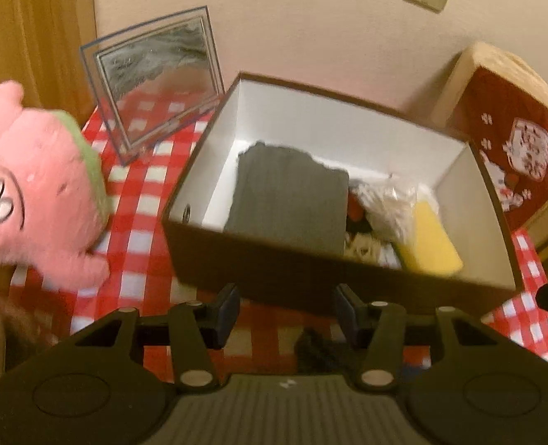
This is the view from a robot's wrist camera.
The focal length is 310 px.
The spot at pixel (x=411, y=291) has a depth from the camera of 24.7 cm.
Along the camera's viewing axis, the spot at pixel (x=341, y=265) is 23.0 cm out.
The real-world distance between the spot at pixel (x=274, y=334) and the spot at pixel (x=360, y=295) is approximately 9.8 cm.
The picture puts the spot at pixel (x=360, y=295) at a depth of 26.5 cm.
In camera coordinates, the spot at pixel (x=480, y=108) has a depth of 34.6 cm.
